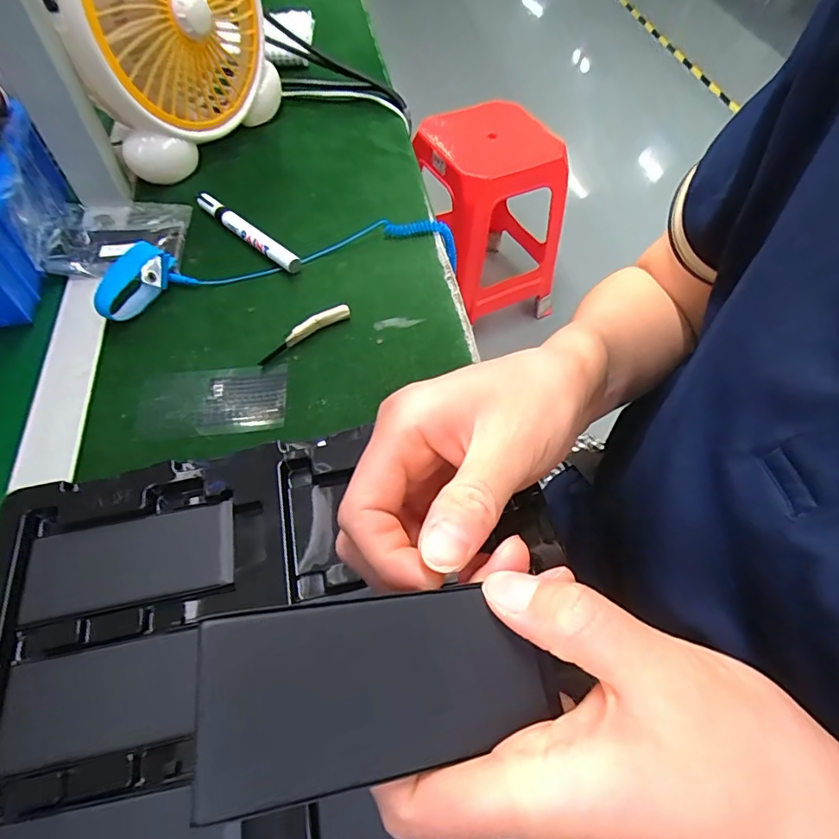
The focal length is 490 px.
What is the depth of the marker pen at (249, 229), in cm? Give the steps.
Edges: (197, 196), (300, 270)
Real span across the view ~ 12.0 cm
Apparent span = sqrt((300 - 197)**2 + (270 - 196)**2) = 127 px
Depth = focal length * real span / apparent span = 490 * 12.0 / 127 = 46.3 cm
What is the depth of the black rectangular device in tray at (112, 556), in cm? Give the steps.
Edges: (24, 584), (234, 542)
Real span across the view ~ 10.6 cm
Apparent span = sqrt((234 - 24)**2 + (584 - 542)**2) = 214 px
Depth = focal length * real span / apparent span = 490 * 10.6 / 214 = 24.3 cm
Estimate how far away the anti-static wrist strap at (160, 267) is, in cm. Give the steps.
Edges: (98, 288), (450, 231)
Real span across the view ~ 31.7 cm
Apparent span = sqrt((450 - 98)**2 + (288 - 231)**2) = 357 px
Depth = focal length * real span / apparent span = 490 * 31.7 / 357 = 43.5 cm
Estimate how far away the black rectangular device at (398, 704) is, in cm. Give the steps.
Edges: (196, 734), (553, 662)
Real span across the view ~ 9.9 cm
Apparent span = sqrt((553 - 196)**2 + (734 - 662)**2) = 364 px
Depth = focal length * real span / apparent span = 490 * 9.9 / 364 = 13.3 cm
